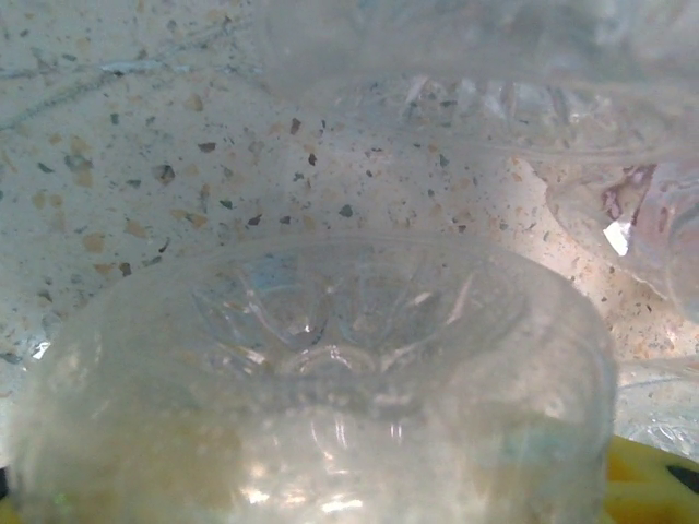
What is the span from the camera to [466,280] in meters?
0.10

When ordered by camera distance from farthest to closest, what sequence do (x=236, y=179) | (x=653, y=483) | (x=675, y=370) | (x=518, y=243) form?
(x=675, y=370) → (x=518, y=243) → (x=236, y=179) → (x=653, y=483)

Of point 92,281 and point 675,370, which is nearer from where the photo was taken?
point 92,281

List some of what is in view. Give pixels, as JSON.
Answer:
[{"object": "clear bottle", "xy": [328, 414]}]

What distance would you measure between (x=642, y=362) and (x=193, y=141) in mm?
139

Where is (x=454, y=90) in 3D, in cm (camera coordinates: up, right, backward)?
(3.7, 2.3, -9.1)

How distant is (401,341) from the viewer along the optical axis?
89mm

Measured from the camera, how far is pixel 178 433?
2.74 inches

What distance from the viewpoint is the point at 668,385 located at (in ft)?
0.44

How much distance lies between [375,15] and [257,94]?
2.8cm

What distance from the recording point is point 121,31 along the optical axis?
0.07 meters

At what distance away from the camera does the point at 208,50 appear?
0.247ft

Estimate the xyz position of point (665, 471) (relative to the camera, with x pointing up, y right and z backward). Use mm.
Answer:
(-30, 45, -60)

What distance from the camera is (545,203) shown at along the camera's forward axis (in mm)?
105

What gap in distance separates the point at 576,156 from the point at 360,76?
5.9 cm

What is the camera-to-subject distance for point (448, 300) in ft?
0.31

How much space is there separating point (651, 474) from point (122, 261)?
91 mm

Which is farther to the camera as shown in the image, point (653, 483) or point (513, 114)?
point (513, 114)
